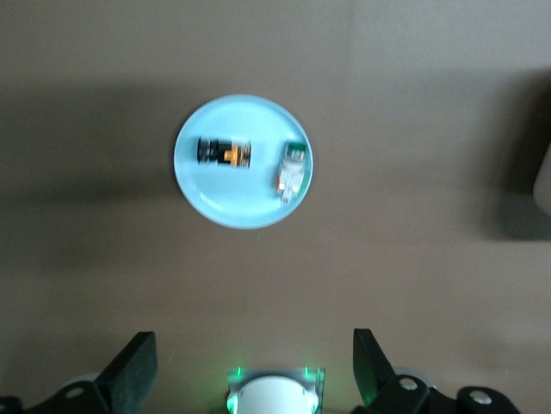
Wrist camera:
[request] To get the tool pointing straight at the light blue plate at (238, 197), which way do I go and by how much?
[reply] 4.8 centimeters to the left; 5.3 centimeters up
[request] Would moving the gripper 20 centimeters in its pointing direction leave it still before the light blue plate? Return a boolean.
[reply] true
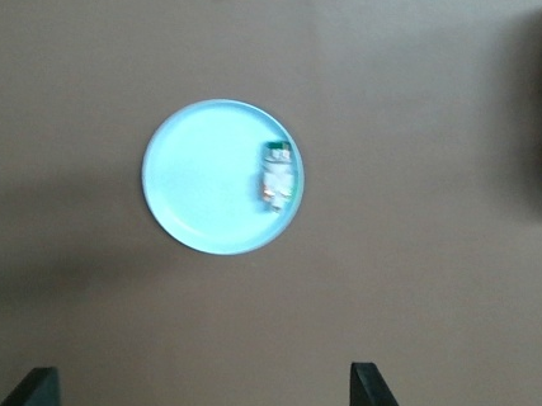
[request] To get the tool pointing straight at the light blue plate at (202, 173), which way do I go and by how much?
[reply] 3.4 centimeters to the left; 4.6 centimeters up
[request] Would moving the gripper 74 centimeters in its pointing direction leave it still before the light blue plate? Return a boolean.
[reply] false
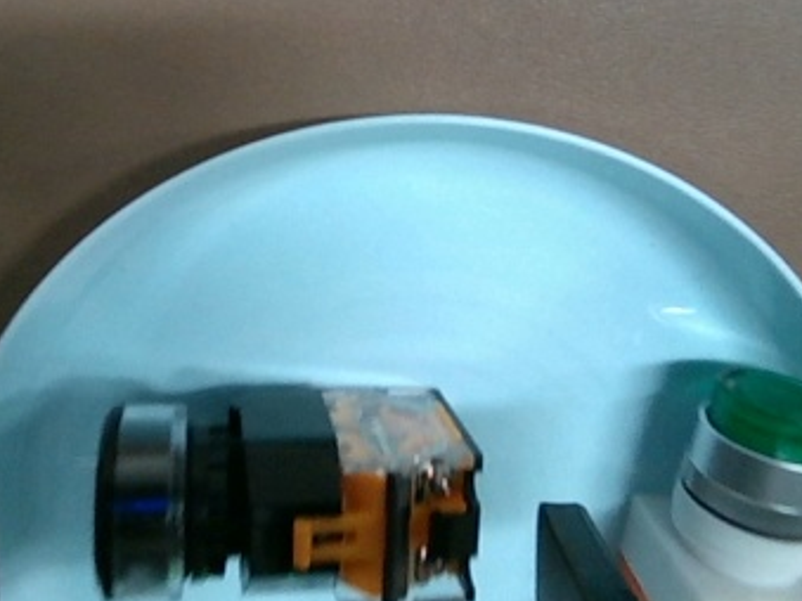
[request] To get the tool pointing straight at the light blue plate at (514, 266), which way do I go and by how much?
[reply] 4.7 centimeters to the right; 4.4 centimeters up
